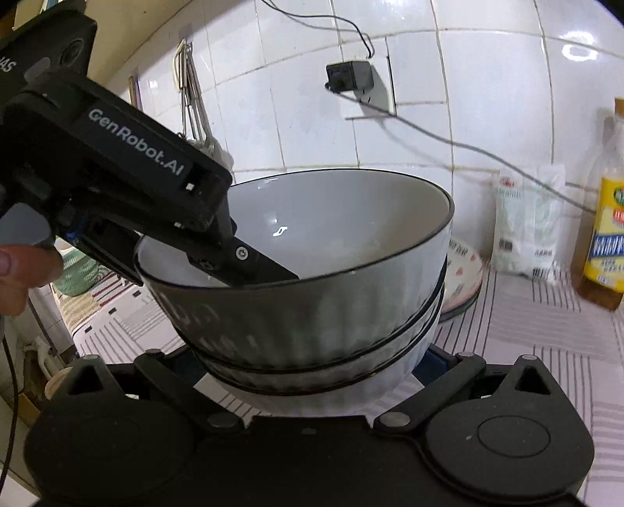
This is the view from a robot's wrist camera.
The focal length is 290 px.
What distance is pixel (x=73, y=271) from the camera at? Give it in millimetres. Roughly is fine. 453
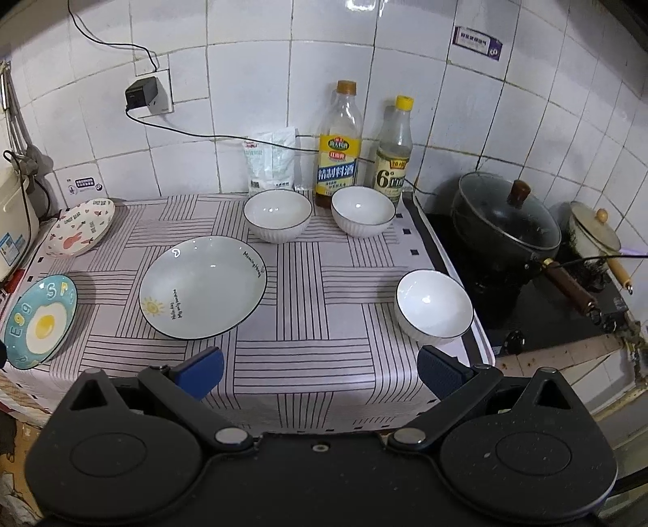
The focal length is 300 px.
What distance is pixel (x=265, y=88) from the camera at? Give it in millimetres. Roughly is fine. 464
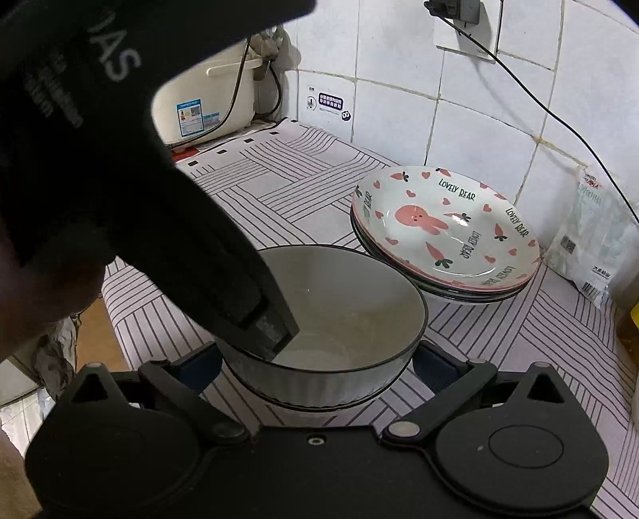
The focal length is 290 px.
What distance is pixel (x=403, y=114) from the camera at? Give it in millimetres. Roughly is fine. 376
